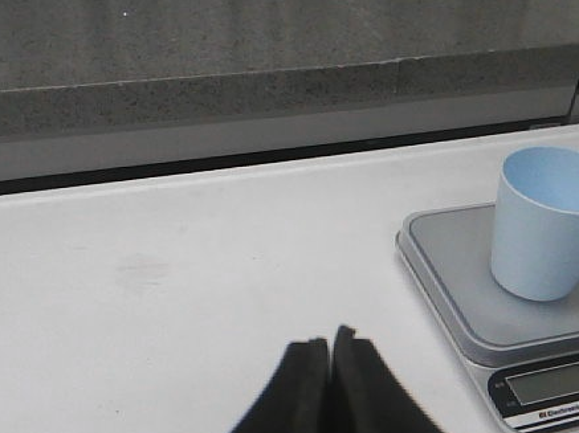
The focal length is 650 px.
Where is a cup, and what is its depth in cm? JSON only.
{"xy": [561, 196], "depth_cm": 44.1}
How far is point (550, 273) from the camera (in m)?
0.412
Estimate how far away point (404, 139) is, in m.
0.670
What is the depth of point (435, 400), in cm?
41.1
